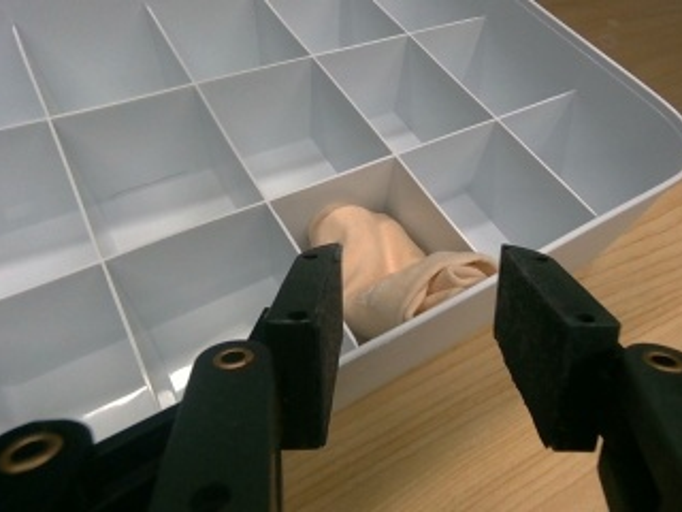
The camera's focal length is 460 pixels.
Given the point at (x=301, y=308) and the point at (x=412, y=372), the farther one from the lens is the point at (x=412, y=372).
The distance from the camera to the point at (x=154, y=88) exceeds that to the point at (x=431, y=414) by 92 millimetres.
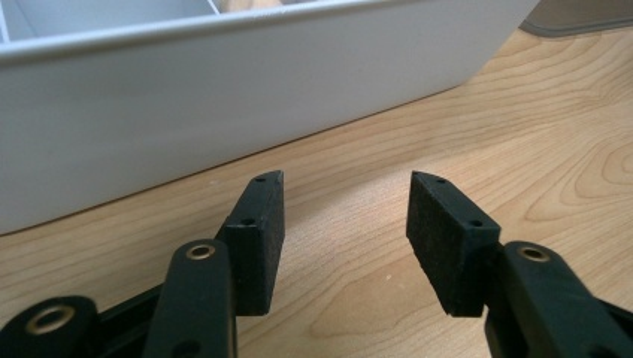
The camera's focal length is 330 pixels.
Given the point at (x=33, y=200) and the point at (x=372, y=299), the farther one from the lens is the point at (x=372, y=299).
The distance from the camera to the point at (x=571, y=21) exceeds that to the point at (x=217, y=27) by 215 millimetres.
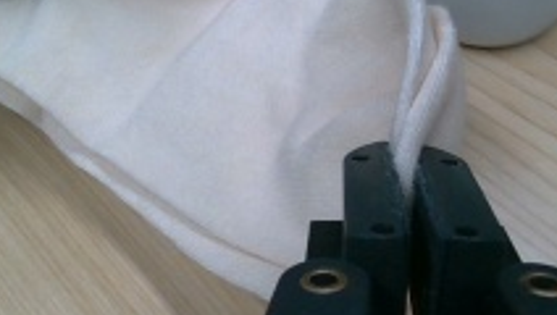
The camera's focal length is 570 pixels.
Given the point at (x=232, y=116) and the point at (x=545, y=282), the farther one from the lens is the point at (x=232, y=116).
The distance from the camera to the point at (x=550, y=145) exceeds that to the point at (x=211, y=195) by 24 millimetres.
